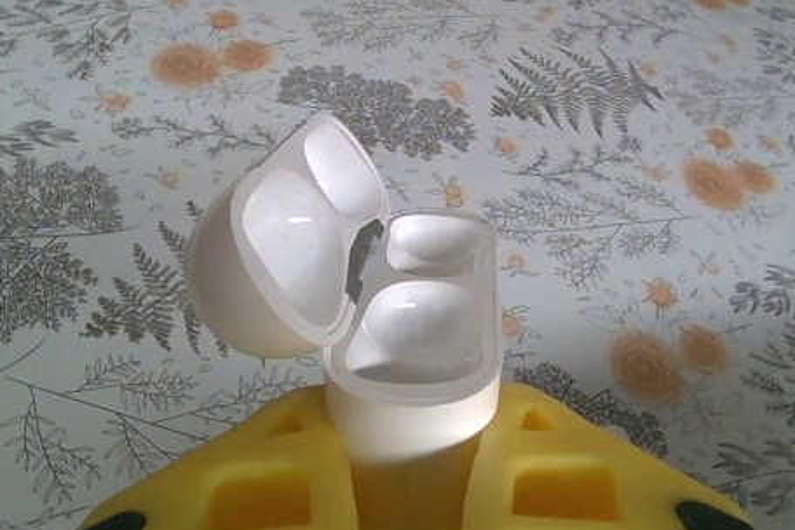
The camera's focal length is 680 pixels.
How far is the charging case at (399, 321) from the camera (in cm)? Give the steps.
Real size ≈ 3.9 cm
Opposite edges: (241, 180), (495, 407)
Size in the image = √((495 − 241)² + (407 − 180)²) = 341 px
Distance from the camera = focal length × real size / size in the image = 680 × 3.9 / 341 = 7.8 cm
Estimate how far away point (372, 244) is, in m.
0.10
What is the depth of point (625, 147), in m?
0.48
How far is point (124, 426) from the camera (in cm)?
28.5
